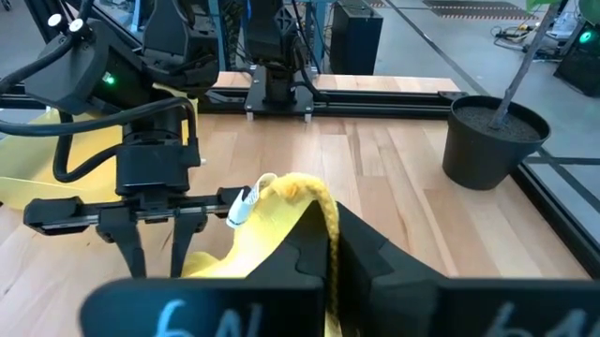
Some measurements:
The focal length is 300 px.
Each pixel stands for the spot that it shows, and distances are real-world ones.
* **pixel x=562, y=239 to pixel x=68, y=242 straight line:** 23.2 inches.
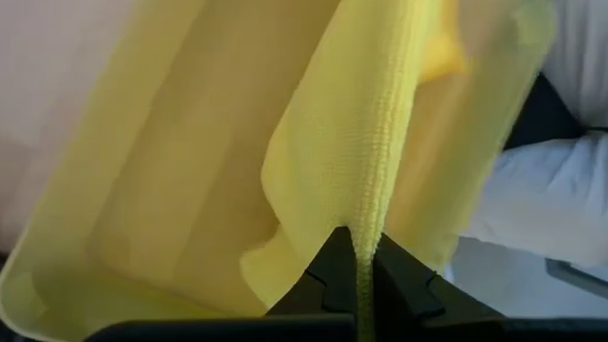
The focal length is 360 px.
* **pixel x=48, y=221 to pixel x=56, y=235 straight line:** 0.4 inches.
